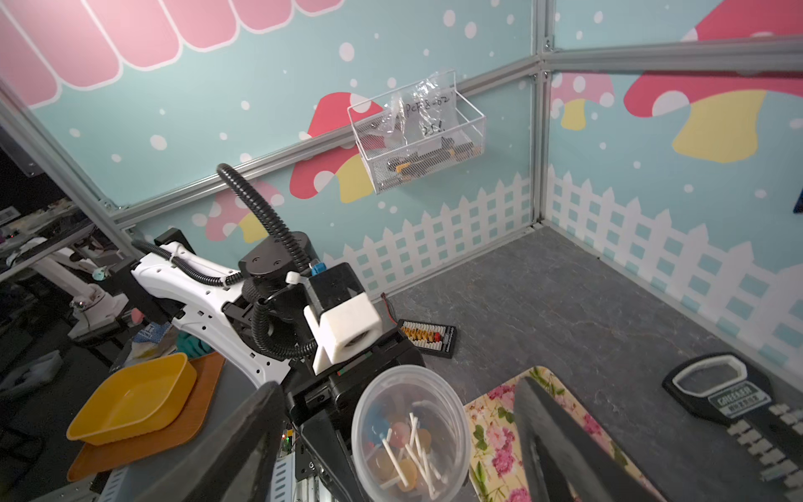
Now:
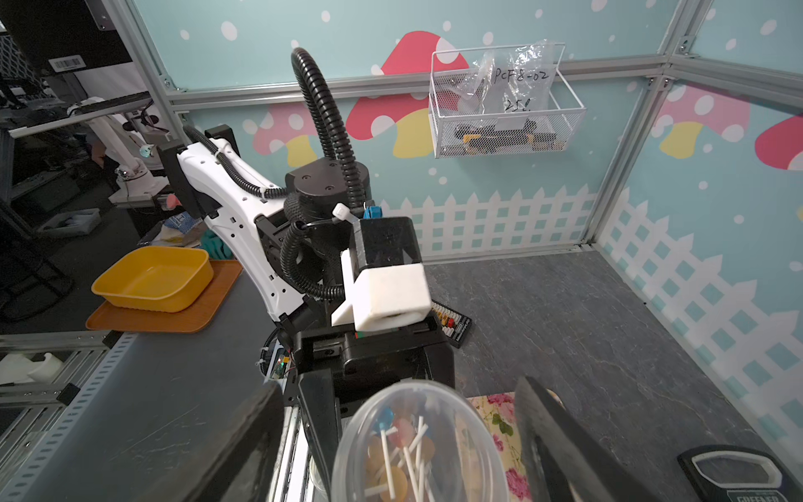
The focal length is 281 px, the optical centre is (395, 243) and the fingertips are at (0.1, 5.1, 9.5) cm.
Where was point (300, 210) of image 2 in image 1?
[257, 290]
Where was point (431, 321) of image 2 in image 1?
[397, 335]
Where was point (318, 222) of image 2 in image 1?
[276, 293]
